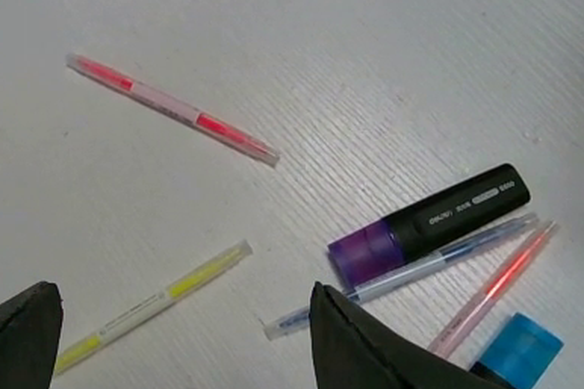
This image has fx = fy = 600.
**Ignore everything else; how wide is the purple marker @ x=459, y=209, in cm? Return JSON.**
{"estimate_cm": 2.5}

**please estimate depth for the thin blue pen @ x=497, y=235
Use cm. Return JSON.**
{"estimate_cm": 30.9}

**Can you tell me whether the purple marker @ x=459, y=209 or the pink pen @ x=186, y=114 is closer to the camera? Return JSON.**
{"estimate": "purple marker"}

